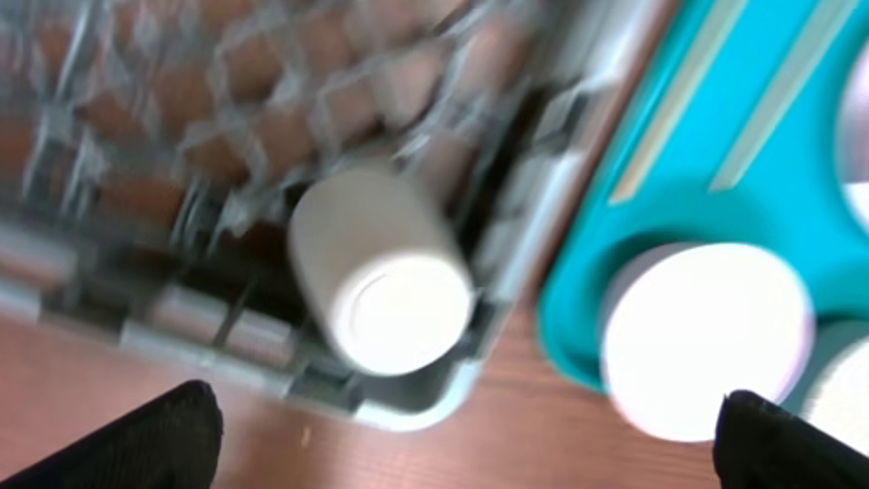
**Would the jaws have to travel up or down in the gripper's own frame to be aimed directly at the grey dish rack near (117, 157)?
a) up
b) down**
b

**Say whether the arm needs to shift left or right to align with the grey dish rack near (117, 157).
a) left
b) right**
a

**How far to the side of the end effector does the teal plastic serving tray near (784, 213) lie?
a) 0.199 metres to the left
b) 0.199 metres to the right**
b

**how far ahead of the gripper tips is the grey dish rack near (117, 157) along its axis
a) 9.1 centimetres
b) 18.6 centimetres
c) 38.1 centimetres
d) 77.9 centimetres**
b

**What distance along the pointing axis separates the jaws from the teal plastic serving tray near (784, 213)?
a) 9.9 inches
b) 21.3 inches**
a

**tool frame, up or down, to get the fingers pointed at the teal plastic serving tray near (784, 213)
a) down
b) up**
a

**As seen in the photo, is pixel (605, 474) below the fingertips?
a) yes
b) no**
a

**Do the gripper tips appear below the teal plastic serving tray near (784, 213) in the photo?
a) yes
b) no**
a

